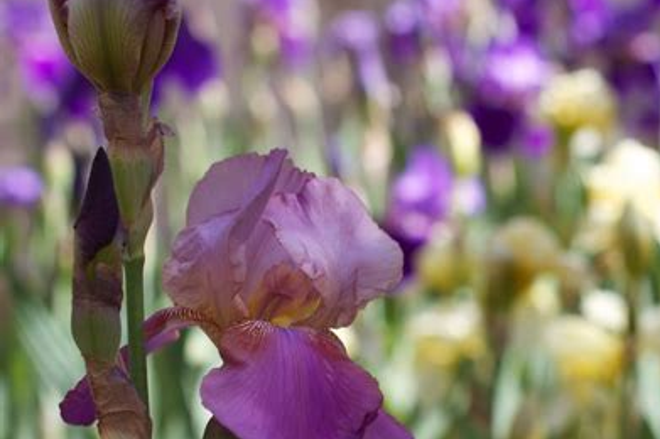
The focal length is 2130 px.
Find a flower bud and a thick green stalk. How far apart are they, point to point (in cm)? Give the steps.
Flower bud: pixel (97, 267), depth ≈ 81.4 cm
Thick green stalk: pixel (135, 325), depth ≈ 80.3 cm
Gap in the image plane ≈ 2.7 cm
Depth gap = 81.4 - 80.3 = 1.1 cm
Total distance = √(gap in the image plane² + depth gap²) = √(2.7² + 1.1²) = 2.9 cm
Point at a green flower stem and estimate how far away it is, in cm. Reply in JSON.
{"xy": [630, 399], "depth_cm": 158.3}
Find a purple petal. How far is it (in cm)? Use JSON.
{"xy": [292, 397], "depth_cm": 80.4}
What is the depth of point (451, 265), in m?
1.903
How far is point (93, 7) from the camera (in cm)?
79.6
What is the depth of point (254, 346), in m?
0.835
